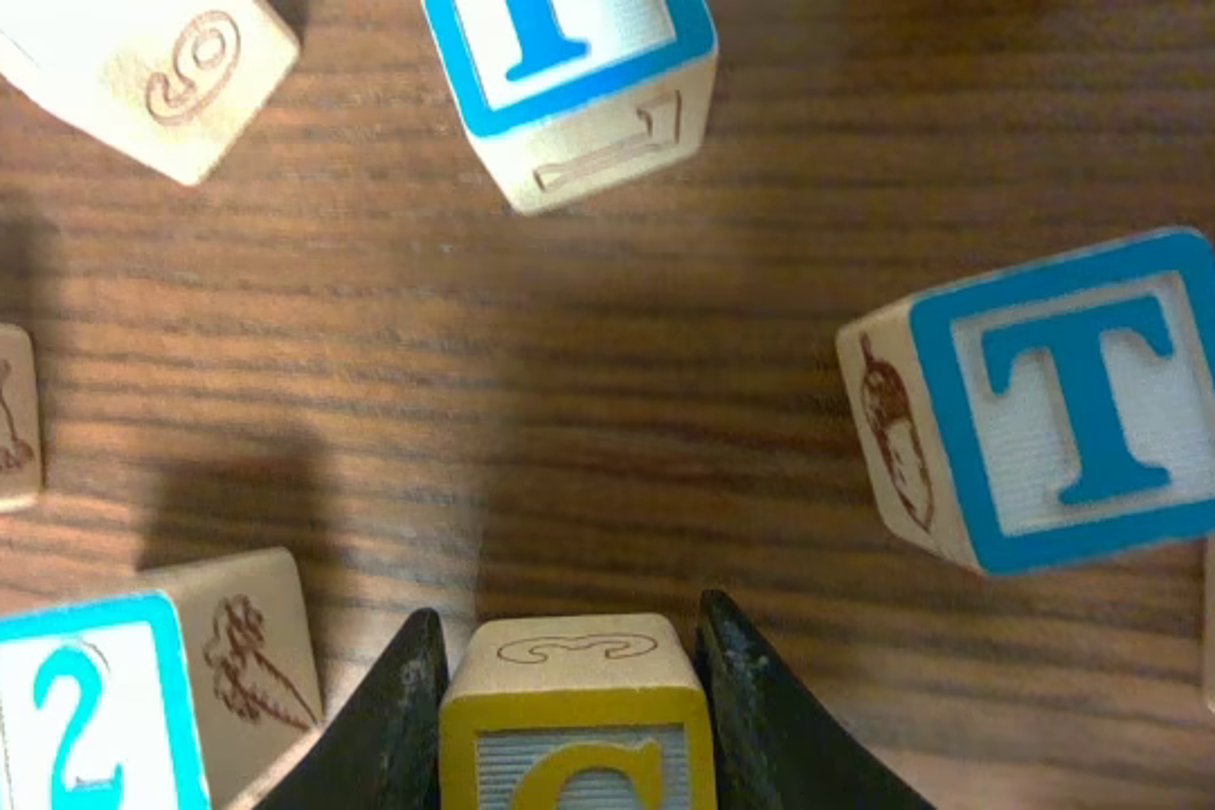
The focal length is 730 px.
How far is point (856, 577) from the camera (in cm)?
10.4
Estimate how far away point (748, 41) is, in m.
0.109
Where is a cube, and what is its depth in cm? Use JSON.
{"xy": [1067, 442], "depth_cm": 7.3}
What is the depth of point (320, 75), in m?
0.118
